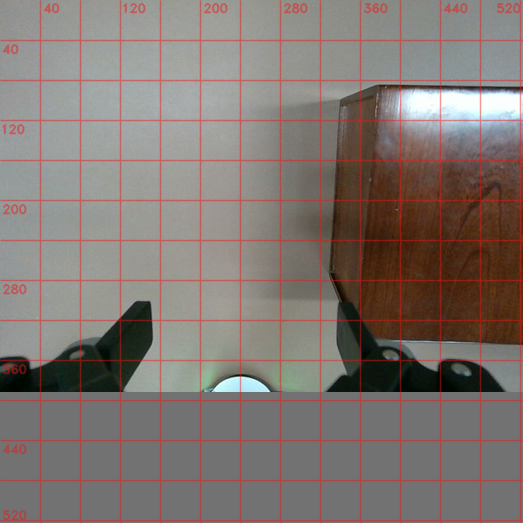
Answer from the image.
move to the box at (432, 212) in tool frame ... right 8.9 in, up 1.0 in, forward 9.5 in
